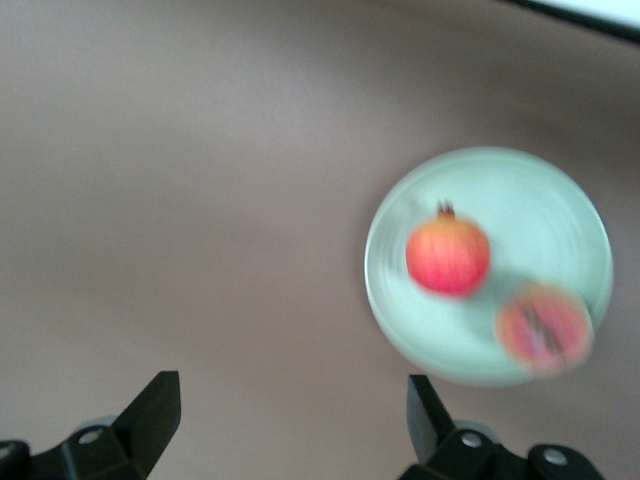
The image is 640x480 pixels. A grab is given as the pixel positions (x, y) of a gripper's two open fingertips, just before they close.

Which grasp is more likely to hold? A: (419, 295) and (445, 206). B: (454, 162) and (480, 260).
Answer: A

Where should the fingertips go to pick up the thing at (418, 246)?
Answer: [[399, 275], [496, 235]]

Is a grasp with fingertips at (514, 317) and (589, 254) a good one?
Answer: No

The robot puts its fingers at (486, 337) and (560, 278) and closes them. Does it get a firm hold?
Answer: Yes

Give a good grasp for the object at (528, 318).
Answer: [[495, 349], [576, 290]]

